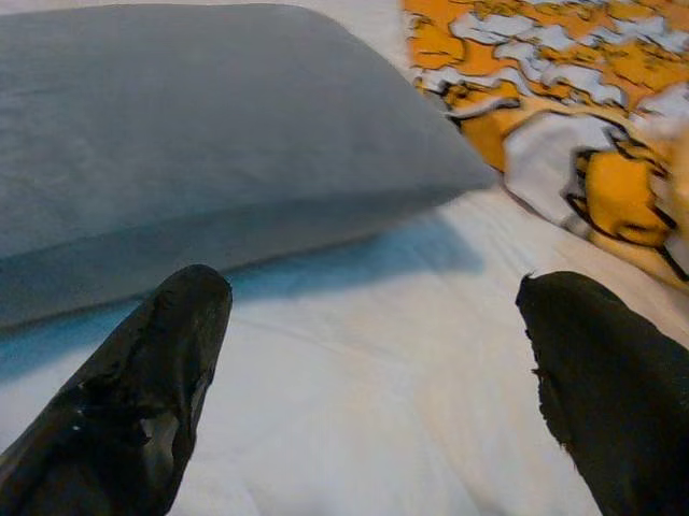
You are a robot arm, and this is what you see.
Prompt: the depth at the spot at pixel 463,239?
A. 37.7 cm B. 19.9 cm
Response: A.

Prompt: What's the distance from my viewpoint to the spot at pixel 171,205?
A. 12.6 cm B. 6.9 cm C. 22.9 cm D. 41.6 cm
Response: C.

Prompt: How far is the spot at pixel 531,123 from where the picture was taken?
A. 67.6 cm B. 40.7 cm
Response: B.

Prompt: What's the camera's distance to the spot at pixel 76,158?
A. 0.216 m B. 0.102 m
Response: A.

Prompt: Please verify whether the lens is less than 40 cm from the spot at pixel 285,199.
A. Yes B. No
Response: A.

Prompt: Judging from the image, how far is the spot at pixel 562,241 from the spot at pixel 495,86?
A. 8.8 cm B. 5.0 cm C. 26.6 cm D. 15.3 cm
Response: C.

